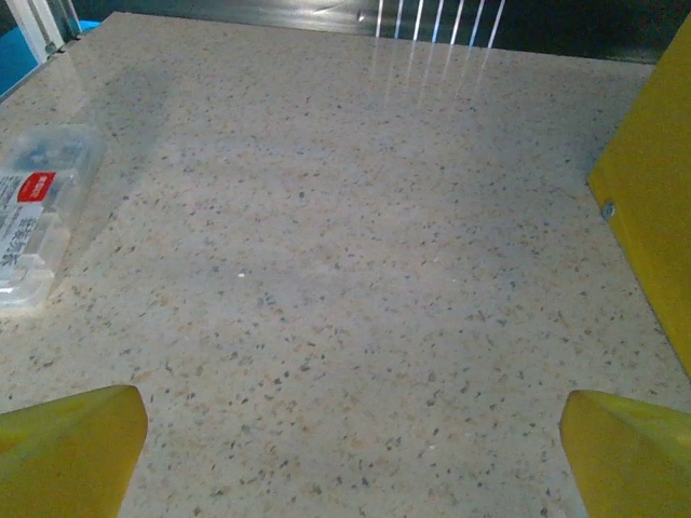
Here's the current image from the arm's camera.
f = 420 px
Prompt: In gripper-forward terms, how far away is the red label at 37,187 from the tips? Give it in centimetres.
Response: ~13.6 centimetres.

